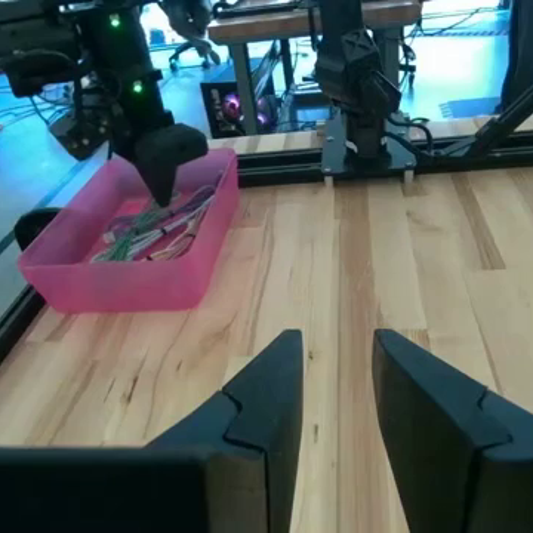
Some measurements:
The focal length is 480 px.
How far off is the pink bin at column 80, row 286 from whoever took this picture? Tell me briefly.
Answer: Looks like 48.0 cm.
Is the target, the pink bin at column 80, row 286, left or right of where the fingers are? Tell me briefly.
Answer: I'd say left.
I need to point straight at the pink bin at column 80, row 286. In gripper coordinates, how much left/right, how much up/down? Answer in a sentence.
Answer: Move the gripper 22.8 cm to the left and 12.3 cm down.
